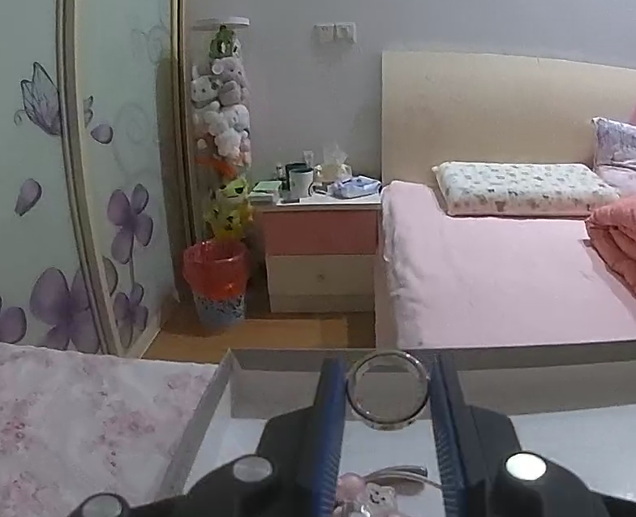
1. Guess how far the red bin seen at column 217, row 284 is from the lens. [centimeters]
184.9
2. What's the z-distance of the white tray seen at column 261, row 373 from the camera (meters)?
0.284
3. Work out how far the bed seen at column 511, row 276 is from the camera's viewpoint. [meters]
1.177
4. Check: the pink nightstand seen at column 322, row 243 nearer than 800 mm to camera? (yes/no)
no
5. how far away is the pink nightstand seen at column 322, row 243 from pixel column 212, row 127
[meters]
0.639
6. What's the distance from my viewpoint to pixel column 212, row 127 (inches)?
75.3
